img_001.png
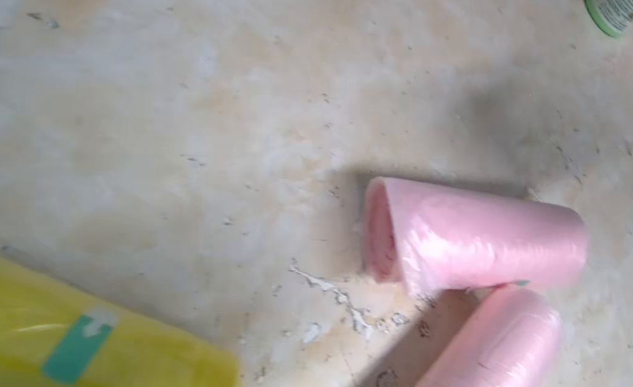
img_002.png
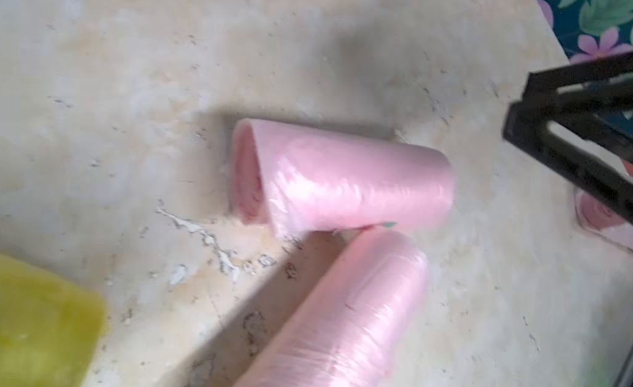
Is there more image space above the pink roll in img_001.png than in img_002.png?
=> yes
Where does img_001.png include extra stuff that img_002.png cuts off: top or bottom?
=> top
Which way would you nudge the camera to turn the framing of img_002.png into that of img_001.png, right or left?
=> left
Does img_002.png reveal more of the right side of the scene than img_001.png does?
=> yes
